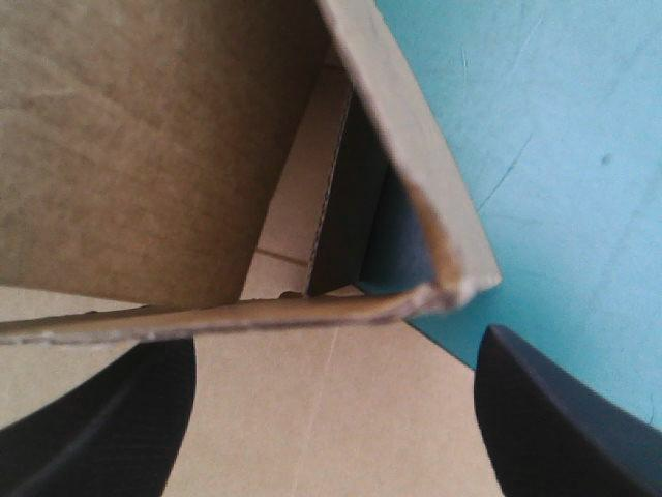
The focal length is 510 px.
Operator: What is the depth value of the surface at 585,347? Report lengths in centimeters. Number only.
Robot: 21.5
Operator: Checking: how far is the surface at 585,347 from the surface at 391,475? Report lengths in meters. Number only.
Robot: 0.103
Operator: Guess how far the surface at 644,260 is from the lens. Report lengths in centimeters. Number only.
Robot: 21.0
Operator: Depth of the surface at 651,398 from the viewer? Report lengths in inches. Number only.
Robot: 8.1
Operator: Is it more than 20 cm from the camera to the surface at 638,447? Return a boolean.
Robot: False
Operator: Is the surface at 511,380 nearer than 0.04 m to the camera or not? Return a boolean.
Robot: False
